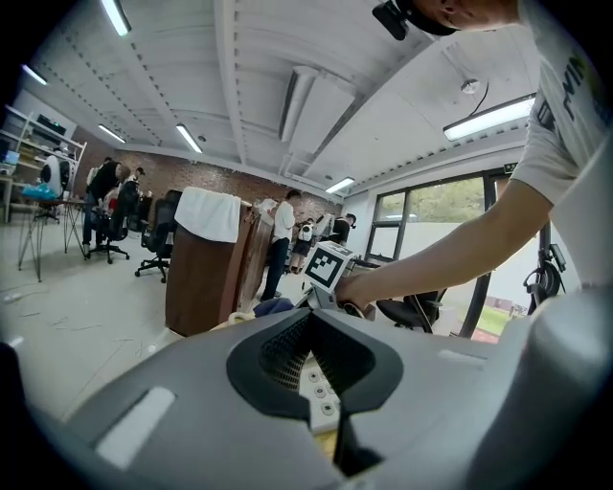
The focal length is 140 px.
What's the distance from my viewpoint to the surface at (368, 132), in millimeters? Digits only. 1916
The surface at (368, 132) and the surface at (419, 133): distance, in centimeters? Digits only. 79.7
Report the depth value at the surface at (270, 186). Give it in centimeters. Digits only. 399.2
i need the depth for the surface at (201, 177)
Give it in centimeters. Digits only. 336.8
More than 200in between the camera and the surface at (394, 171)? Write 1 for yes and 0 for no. 0
